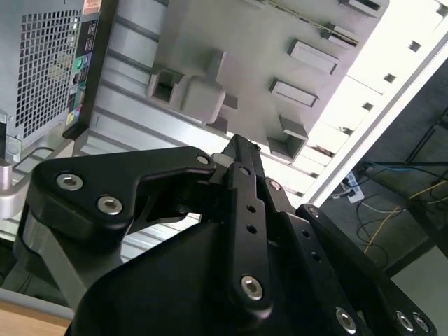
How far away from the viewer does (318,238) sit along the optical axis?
10.8 centimetres

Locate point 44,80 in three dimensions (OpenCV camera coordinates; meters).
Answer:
(-0.158, -0.076, 0.243)

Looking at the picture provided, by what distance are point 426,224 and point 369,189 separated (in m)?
0.280

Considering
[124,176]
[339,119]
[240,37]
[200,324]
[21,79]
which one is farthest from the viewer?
[339,119]

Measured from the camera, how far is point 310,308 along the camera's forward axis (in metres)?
0.069

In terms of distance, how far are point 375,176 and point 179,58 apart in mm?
1289

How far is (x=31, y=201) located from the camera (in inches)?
2.80

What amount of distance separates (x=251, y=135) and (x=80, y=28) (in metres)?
0.225

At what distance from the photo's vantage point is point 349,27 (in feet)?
0.978

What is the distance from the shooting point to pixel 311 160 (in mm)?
399

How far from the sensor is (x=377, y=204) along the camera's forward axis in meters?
1.441

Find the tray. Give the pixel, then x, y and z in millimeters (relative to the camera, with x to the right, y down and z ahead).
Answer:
[231, 50], at (10, -134, 317)

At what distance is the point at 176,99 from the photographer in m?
0.318

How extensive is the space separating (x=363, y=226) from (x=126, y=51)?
1.578 metres

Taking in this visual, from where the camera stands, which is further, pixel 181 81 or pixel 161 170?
pixel 181 81

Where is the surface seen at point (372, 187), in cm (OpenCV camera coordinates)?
(74.7, 10.4, 137.4)

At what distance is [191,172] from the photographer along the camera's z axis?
0.104m

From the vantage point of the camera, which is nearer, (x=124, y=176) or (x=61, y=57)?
(x=124, y=176)
